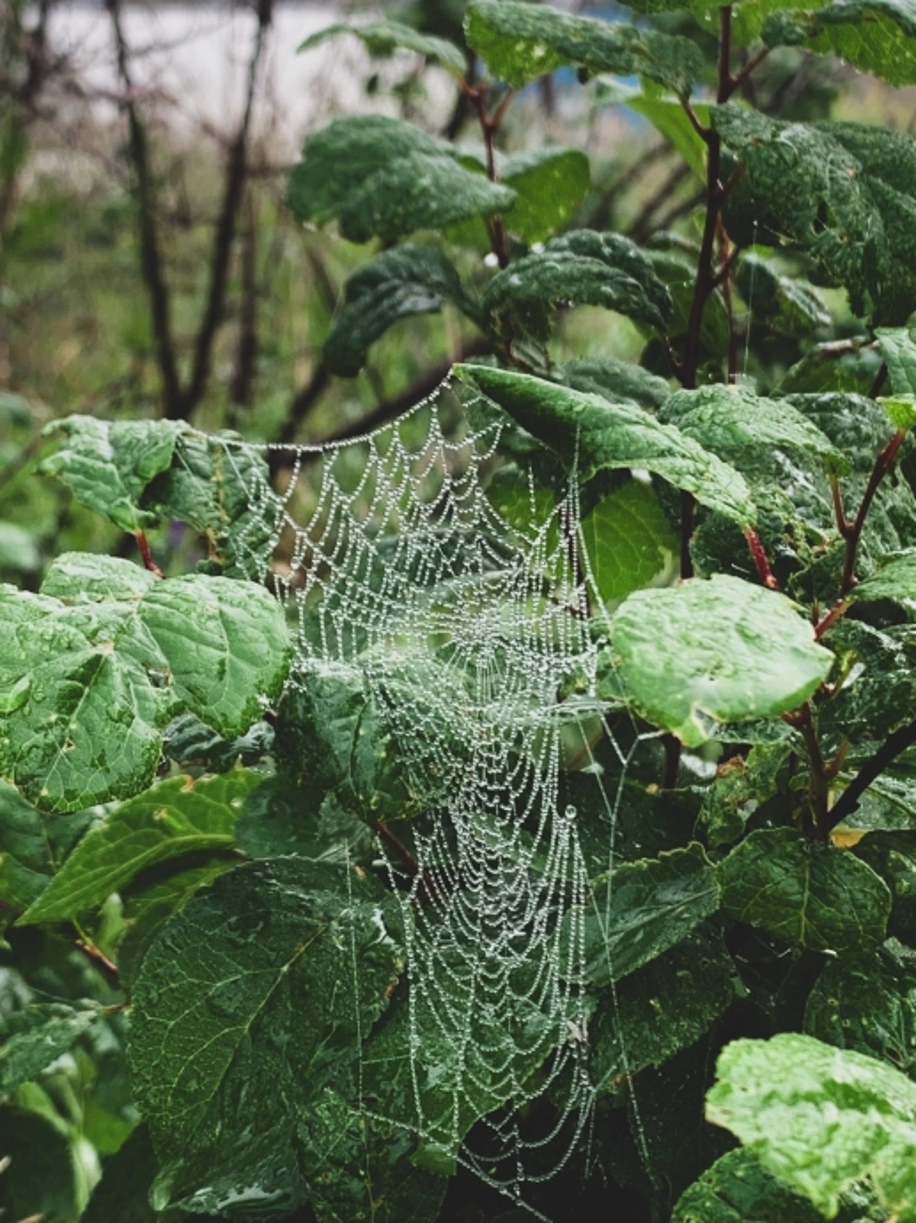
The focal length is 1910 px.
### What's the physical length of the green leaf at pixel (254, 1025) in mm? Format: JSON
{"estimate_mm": 101}

